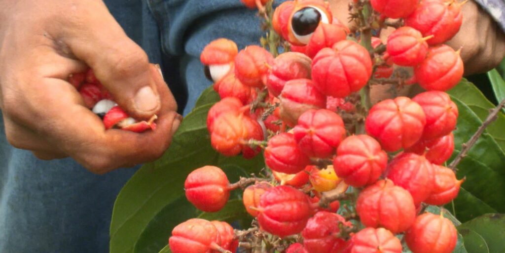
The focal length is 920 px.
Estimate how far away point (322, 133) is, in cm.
35.4
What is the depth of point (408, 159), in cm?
36.0
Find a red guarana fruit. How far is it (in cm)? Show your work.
Location: (341, 68)
Opposite edges: (315, 82), (370, 55)
Size in the image = sqrt((370 - 315)**2 + (82 - 55)**2) = 61 px
True size ~ 2.4 cm
Depth = focal length * true size / size in the image = 920 * 2.4 / 61 = 36.2 cm
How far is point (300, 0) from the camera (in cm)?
42.4
